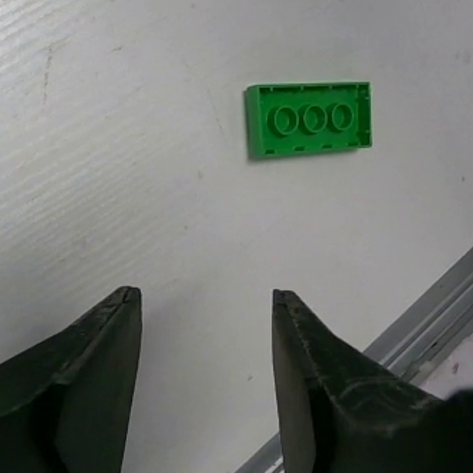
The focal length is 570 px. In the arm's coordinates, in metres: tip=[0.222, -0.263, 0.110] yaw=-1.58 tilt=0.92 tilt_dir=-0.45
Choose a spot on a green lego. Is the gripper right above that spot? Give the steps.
Green lego: at (295, 118)
Where the gripper would land: (100, 262)
Error right in the image ≈ 0.087 m
Error up in the image ≈ 0.062 m
Image right, in the arm's axes = (cos(yaw), sin(yaw)) = (cos(-1.58), sin(-1.58)) = (-0.009, -1.000)
Image up, in the arm's axes = (-sin(yaw), cos(yaw)) = (1.000, -0.009)
Move = error right · image right + error up · image up = 0.087 · (-0.009, -1.000) + 0.062 · (1.000, -0.009) = (0.061, -0.088) m
Goal = tip + move = (0.222, -0.263) + (0.061, -0.088) = (0.283, -0.351) m
Distance to move = √(0.061² + (-0.088)²) = 0.107 m
Lined up (within 0.02 m)? 0.107 ≥ 0.02, so no
